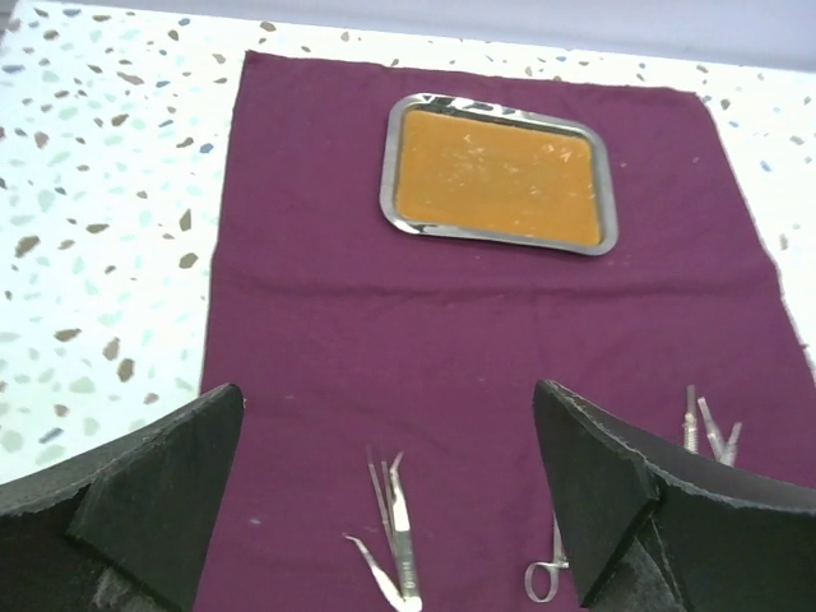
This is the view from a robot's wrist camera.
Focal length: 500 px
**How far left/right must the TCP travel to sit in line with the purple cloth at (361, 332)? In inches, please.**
Looks like 1.6in to the left.

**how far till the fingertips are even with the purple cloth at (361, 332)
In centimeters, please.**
20.7cm ahead.

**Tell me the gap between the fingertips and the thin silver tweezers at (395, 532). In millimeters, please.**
roughly 283mm

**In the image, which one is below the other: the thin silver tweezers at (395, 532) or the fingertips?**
The thin silver tweezers at (395, 532) appears below the fingertips in the image.

